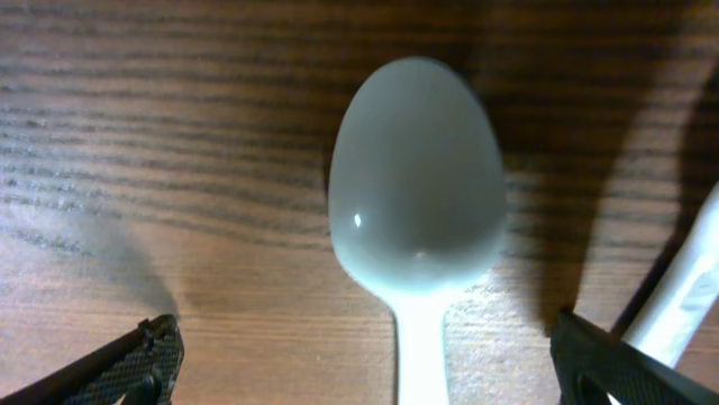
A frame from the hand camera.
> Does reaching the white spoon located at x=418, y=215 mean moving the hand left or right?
right
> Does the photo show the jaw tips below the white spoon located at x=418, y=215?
yes
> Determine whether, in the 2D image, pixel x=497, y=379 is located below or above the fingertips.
below
